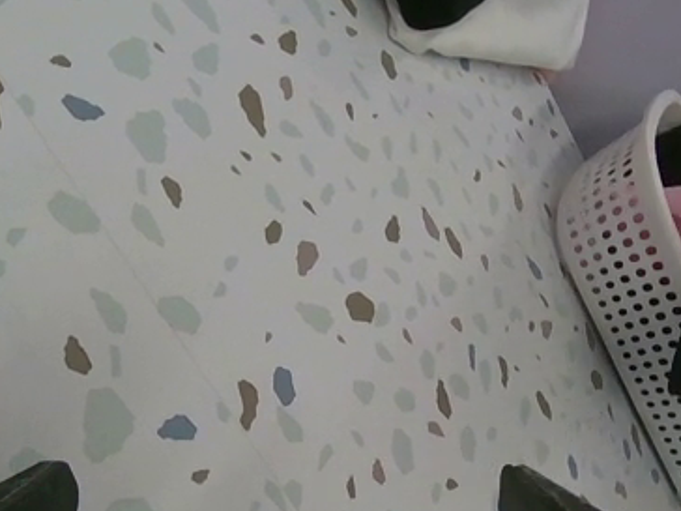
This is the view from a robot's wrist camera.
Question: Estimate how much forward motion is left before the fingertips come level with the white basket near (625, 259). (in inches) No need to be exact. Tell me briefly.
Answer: About 12 in.

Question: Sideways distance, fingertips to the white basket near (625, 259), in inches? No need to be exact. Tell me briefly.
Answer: Around 9 in right.

